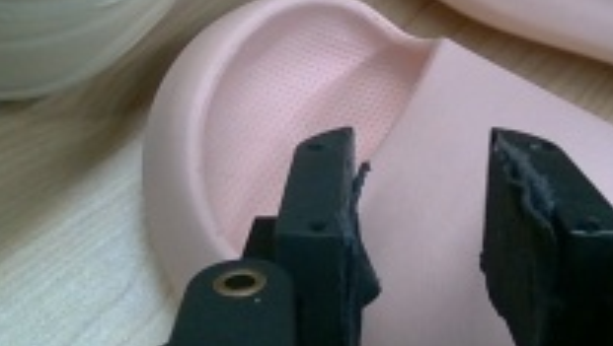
Q: How far back from the lens is pixel (39, 300) in mm? Leave out the unit.
A: 172
Q: Depth order question: does pixel (353, 110) come after pixel (460, 7) going away from the camera? Answer yes or no.
A: no
Q: What depth would a depth sensor at the camera report for pixel (134, 110) in mm? Leave out the unit.
A: 201
Q: Please determine how far apart pixel (501, 202) and pixel (460, 7) are. Give it in mm. Leave out the unit.
A: 154
Q: Compare pixel (149, 202) with pixel (501, 202): which one is closer to the camera?
A: pixel (501, 202)
